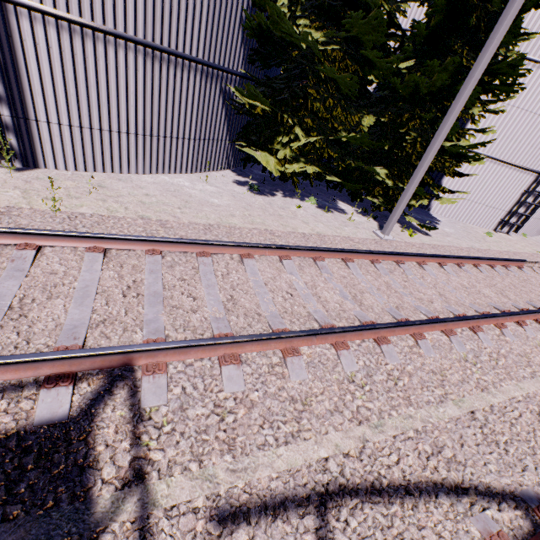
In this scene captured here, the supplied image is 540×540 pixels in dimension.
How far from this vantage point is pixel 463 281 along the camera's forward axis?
6.71 meters

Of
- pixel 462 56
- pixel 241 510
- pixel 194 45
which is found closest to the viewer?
pixel 241 510

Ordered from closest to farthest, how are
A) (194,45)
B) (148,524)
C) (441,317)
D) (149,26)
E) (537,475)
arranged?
(148,524) → (537,475) → (441,317) → (149,26) → (194,45)

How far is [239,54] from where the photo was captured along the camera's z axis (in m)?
7.47

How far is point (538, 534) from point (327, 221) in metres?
6.81

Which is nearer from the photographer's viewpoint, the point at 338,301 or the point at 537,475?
the point at 537,475

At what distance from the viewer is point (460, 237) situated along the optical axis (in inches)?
412

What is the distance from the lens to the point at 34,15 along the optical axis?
15.3ft

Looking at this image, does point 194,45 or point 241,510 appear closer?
point 241,510

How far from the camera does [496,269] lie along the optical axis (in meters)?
7.96

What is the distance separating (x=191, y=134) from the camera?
7559 mm

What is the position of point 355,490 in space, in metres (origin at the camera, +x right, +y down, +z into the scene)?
(0.77, 1.97, 2.42)

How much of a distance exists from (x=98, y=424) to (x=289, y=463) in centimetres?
174

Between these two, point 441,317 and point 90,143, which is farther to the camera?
point 90,143

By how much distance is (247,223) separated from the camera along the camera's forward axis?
21.3ft

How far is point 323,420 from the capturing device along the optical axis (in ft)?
9.57

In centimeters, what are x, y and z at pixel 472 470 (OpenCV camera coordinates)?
(211, 210, 282)

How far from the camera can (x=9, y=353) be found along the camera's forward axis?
251 cm

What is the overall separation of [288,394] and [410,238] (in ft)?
25.1

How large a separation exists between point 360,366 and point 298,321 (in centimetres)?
102

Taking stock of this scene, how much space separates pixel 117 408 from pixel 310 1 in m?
9.86

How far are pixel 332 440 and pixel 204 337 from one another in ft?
5.86

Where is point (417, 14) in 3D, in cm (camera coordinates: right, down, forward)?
(559, -969, 1025)
